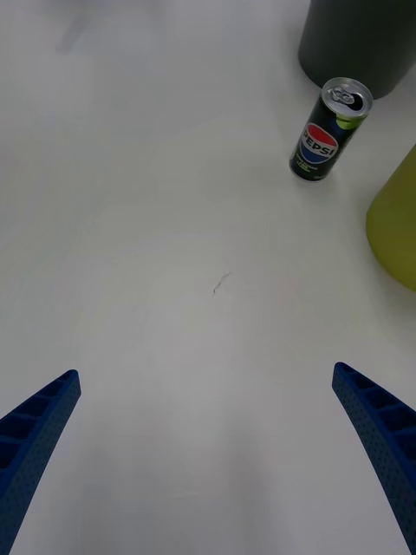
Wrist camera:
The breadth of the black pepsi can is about 4.7 centimetres.
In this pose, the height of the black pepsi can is 10.3 centimetres.
